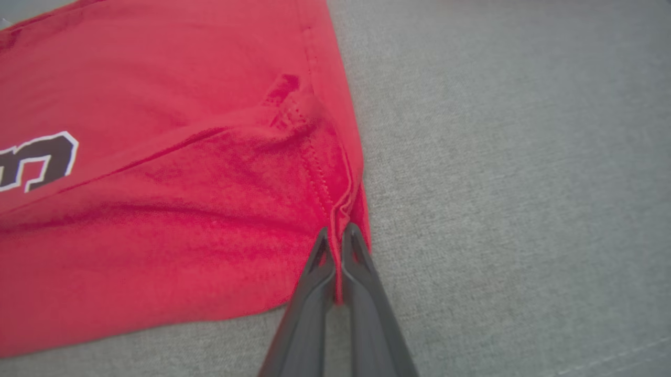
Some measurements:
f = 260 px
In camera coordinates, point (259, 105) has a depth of 5 inches.
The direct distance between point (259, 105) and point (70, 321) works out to 5 inches.
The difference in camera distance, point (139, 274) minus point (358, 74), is -1 inch.
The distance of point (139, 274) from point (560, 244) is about 6 inches.
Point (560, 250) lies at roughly 4 inches from the camera.
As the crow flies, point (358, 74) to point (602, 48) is 5 inches.
